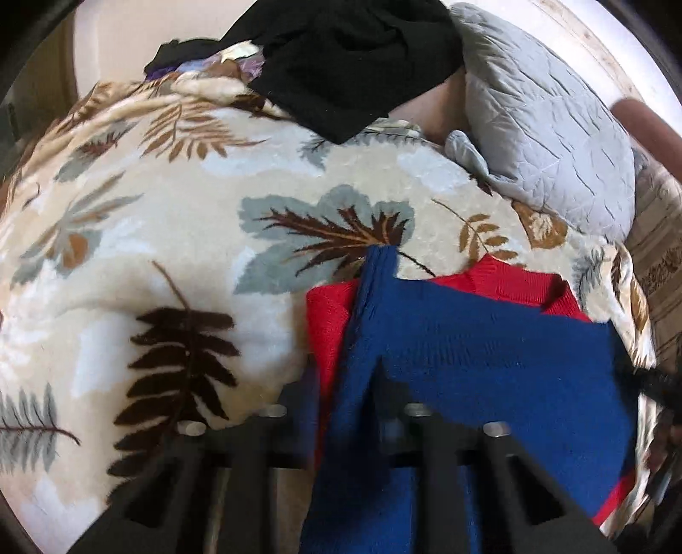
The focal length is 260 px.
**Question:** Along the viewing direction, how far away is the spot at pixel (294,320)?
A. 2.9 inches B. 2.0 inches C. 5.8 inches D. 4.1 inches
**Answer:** C

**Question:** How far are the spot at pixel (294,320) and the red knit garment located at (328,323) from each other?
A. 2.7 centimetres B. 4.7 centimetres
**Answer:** A

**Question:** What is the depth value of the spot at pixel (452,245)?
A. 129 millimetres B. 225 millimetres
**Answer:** B

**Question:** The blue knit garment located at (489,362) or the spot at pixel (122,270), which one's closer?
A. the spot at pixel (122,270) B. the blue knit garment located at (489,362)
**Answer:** A

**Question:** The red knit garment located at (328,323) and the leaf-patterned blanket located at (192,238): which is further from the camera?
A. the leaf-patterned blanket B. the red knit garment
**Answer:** A

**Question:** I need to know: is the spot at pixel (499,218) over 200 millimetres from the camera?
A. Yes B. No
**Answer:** A

